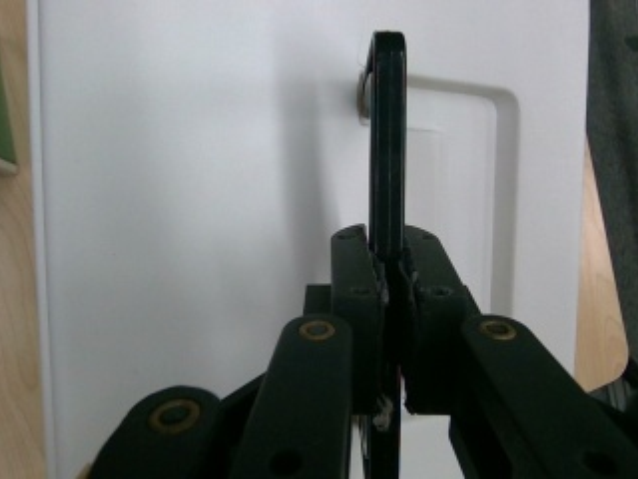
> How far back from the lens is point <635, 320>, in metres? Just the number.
1.204
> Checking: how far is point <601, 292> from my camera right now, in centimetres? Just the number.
38.9
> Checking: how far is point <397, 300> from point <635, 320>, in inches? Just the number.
57.3
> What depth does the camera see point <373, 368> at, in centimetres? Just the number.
7.9
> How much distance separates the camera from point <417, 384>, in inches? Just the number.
3.1
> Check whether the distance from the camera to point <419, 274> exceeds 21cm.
no
